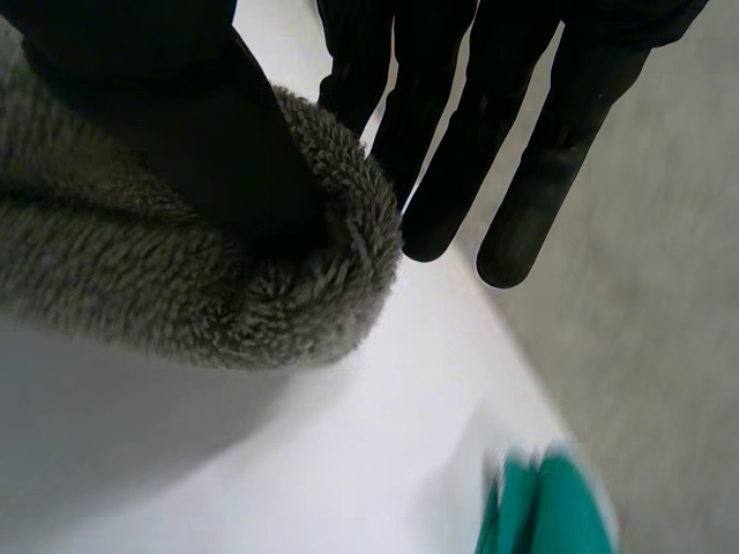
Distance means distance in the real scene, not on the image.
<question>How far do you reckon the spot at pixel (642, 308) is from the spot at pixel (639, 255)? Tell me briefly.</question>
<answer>Around 0.069 metres.</answer>
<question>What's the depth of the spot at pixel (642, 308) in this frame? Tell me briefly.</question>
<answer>Somewhere near 0.579 metres.</answer>
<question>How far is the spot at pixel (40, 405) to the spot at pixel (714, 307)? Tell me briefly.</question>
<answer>Roughly 0.661 metres in a straight line.</answer>
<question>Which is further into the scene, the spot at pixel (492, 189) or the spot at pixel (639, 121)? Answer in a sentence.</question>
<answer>The farther one is the spot at pixel (492, 189).</answer>
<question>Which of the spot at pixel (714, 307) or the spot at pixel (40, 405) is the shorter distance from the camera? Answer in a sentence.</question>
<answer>Pretty sure it's the spot at pixel (40, 405).</answer>
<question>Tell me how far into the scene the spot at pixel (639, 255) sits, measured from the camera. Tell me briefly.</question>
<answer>Close to 0.574 metres.</answer>
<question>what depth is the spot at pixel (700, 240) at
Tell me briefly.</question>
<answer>Around 0.543 metres.</answer>
